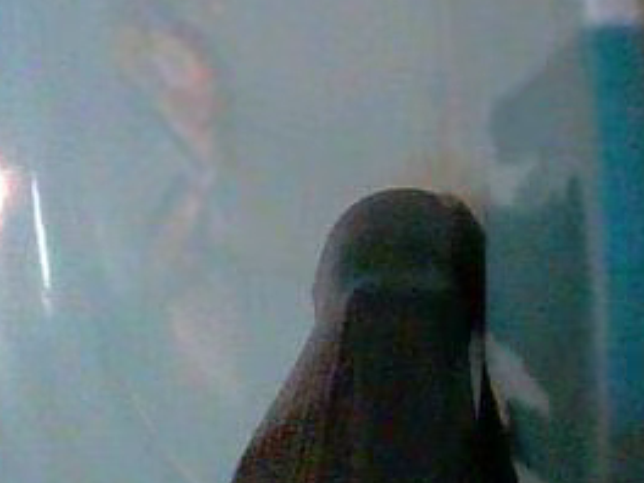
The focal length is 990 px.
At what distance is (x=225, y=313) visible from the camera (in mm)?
154

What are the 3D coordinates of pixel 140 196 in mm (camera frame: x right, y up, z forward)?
(-32, 8, 175)

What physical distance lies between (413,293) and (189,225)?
88 mm

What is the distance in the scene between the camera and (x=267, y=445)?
0.070 metres

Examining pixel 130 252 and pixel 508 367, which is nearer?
pixel 508 367

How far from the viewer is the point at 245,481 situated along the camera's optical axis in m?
0.069

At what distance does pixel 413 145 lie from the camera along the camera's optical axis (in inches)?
4.20

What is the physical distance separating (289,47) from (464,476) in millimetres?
70

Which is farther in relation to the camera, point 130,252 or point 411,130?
point 130,252

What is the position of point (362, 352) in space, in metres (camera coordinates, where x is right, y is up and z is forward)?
(0.003, -0.008, 0.072)

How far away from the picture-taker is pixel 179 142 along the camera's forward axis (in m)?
0.157

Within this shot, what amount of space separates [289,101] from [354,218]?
1.45 inches

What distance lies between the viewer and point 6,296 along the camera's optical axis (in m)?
0.212

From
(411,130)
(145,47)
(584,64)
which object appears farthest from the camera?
(145,47)

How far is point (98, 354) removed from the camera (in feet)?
0.634

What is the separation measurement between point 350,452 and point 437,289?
1.8cm

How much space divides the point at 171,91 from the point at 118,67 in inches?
0.81

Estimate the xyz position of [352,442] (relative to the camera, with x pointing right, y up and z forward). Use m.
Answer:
(0.002, -0.013, 0.065)

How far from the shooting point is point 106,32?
0.562ft

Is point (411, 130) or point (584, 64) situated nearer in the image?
point (584, 64)

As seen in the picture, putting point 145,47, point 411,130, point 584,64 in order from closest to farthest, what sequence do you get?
point 584,64
point 411,130
point 145,47

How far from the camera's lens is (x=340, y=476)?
0.209 feet

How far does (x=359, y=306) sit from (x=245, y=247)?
0.226 ft
